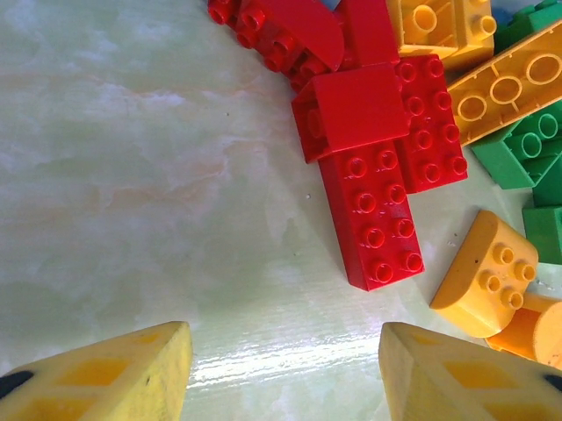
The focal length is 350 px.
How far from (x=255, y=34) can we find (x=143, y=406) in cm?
14.4

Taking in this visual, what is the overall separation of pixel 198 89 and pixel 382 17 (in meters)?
0.086

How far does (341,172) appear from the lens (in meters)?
0.153

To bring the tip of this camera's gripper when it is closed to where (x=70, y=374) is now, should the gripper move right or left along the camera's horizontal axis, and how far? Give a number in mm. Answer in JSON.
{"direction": "left", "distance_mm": 41}

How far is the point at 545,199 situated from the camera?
19.9 centimetres

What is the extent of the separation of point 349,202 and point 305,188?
0.025 metres

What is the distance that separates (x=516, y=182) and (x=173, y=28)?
189mm

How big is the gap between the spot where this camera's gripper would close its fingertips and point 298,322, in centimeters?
7.5

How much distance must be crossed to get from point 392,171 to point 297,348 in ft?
0.312

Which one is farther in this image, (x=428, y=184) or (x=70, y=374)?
(x=428, y=184)

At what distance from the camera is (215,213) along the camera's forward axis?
15.8cm

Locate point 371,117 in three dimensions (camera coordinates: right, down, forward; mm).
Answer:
(38, -39, 144)

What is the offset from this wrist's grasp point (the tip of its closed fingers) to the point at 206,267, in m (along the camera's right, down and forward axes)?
(-0.035, -0.004, 0.061)

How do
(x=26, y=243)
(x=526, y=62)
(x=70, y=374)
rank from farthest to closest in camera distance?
(x=526, y=62), (x=26, y=243), (x=70, y=374)

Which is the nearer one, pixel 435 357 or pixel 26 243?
pixel 435 357

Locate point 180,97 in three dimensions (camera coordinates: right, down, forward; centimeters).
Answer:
(-4.5, -5.1, 15.5)

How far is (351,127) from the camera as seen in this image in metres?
0.142

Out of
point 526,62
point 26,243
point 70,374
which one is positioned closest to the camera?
point 70,374

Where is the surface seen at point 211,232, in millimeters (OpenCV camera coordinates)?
(-32, 10, 157)

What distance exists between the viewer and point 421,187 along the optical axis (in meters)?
0.163

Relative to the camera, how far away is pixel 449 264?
0.189 metres

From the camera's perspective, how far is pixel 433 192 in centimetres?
18.8

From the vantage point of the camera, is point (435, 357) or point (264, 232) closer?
point (435, 357)

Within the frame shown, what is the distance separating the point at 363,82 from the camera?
0.144 metres

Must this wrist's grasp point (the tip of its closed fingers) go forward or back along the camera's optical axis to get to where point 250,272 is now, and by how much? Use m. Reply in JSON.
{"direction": "forward", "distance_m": 0.066}

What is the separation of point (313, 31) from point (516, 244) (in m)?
0.148

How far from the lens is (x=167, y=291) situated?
0.152 m
